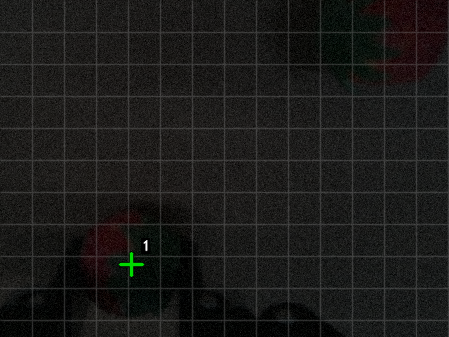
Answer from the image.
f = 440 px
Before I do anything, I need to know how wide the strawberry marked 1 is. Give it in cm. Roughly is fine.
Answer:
3
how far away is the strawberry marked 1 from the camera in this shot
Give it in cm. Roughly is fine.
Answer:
13
